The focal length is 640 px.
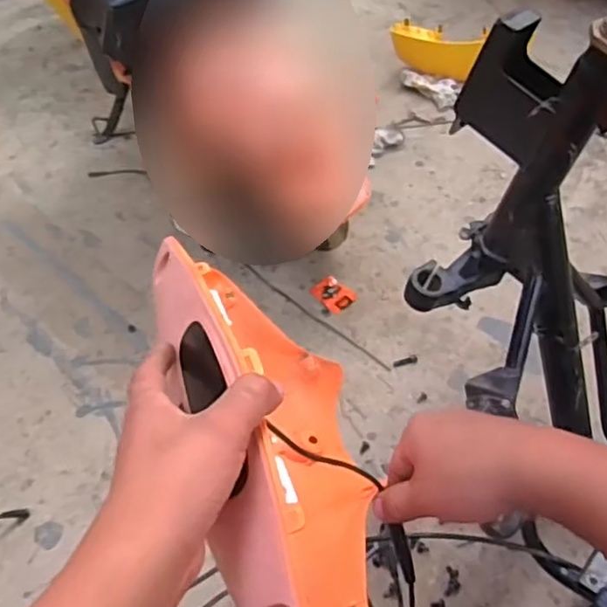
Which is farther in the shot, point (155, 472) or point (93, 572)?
point (155, 472)

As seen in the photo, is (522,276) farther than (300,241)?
No

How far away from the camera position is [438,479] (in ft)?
1.247

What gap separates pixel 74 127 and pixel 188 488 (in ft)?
4.372

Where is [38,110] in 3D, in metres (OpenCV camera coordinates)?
(-0.629, -0.462, 1.546)

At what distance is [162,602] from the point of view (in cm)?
30.2

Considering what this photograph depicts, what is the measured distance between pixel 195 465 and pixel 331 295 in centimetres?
75.8

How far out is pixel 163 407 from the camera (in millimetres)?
360

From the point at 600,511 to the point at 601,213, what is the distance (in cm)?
95.8

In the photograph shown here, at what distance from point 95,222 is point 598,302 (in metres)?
0.921

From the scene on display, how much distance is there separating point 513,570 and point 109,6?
83.4cm

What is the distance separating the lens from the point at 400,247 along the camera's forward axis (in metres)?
1.130

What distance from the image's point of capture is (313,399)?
1.712 ft

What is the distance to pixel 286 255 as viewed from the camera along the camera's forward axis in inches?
38.46

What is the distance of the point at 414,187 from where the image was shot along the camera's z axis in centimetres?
122.3

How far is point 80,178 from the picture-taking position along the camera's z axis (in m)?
1.350

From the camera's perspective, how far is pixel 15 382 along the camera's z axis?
103.4 centimetres

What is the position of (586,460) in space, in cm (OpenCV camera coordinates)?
(15.0, 8.3, 33.1)

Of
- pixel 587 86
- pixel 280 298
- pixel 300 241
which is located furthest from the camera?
pixel 280 298

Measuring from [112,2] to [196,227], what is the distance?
314 millimetres

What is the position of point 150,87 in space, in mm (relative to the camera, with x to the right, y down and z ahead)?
(-210, -299, 887)

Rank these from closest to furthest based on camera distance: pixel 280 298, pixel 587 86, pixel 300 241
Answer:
pixel 587 86 < pixel 300 241 < pixel 280 298
